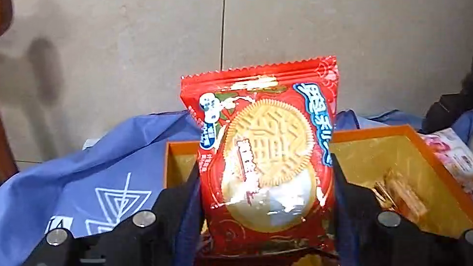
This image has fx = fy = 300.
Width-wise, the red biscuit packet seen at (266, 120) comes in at 4.6 centimetres.
